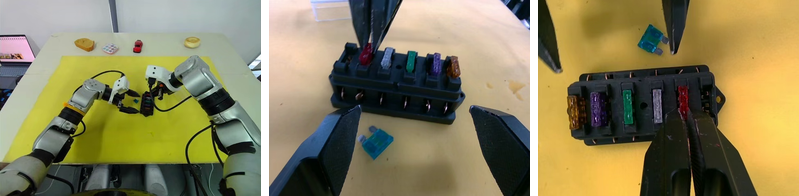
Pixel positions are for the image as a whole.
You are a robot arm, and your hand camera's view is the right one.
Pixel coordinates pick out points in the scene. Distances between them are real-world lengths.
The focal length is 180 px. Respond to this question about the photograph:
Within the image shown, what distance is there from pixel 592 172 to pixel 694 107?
90 mm

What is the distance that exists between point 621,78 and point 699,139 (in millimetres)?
73

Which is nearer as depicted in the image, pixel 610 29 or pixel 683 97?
pixel 683 97

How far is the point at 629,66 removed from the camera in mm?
140

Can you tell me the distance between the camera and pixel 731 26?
0.145 meters

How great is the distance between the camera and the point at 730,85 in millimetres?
142

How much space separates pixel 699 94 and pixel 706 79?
1.1 cm

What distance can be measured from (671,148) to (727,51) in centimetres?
10.7

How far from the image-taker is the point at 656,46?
134 mm

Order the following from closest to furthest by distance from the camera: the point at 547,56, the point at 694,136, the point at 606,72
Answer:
the point at 694,136
the point at 547,56
the point at 606,72

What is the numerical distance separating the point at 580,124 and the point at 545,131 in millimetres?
44

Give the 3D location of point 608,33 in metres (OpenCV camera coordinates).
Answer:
(-0.046, -0.050, 0.140)

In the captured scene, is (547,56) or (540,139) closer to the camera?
(547,56)

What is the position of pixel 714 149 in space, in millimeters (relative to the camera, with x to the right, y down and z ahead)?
(16, 18, 64)

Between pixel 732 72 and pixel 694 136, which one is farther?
pixel 732 72

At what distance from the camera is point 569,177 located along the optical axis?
5.33 inches

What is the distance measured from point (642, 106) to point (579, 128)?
4.1cm

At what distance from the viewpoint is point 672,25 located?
0.105m

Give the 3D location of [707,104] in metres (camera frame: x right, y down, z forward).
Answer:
(0.026, 0.004, 0.121)

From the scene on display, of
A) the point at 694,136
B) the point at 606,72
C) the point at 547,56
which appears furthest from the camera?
the point at 606,72

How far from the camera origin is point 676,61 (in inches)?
5.55

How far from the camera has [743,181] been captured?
58 mm

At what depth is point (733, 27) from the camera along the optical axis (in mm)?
145
